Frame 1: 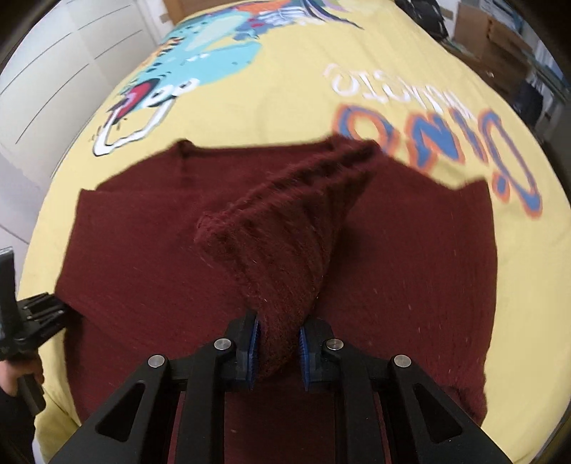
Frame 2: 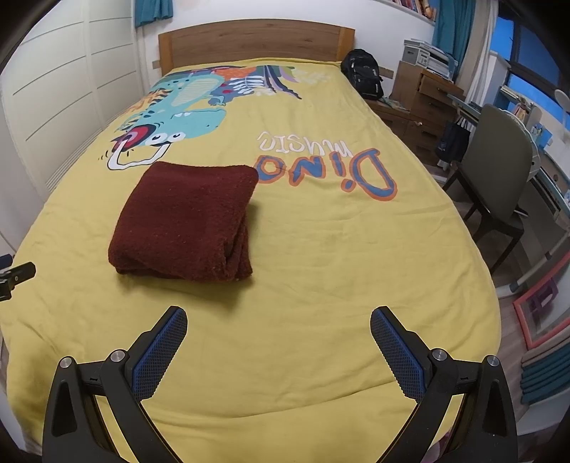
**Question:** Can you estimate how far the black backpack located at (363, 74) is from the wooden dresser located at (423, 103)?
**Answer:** 20.8 in

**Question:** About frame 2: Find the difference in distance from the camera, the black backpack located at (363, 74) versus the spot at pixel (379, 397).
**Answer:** 38.3 in

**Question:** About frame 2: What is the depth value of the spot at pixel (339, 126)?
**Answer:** 27.9 in

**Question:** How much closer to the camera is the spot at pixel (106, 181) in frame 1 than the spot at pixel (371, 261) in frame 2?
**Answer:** 4.9 in

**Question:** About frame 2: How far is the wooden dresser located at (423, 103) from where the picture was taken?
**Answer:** 47.0 in

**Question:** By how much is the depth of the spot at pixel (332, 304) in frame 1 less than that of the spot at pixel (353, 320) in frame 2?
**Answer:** 6.0 in

